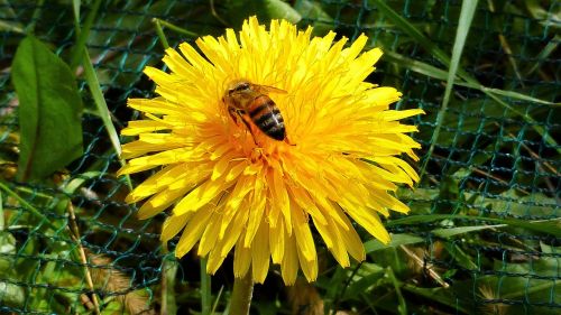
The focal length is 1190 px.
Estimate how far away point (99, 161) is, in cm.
25.0
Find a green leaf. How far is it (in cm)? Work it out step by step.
Position in the image: (45, 111)
Edges: (36, 38), (52, 173)
Apparent span = sqrt((52 - 36)^2 + (173 - 38)^2) = 136 px
True span ≈ 2.7 cm
Depth = focal length * true span / apparent span = 1190 * 2.7 / 136 = 23.6 cm
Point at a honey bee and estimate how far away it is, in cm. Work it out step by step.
Position in the image: (255, 108)
Edges: (229, 84), (286, 138)
Apparent span = sqrt((286 - 229)^2 + (138 - 84)^2) = 79 px
True span ≈ 1.2 cm
Depth = focal length * true span / apparent span = 1190 * 1.2 / 79 = 18.1 cm
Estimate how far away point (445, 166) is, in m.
0.245
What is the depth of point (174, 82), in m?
0.196
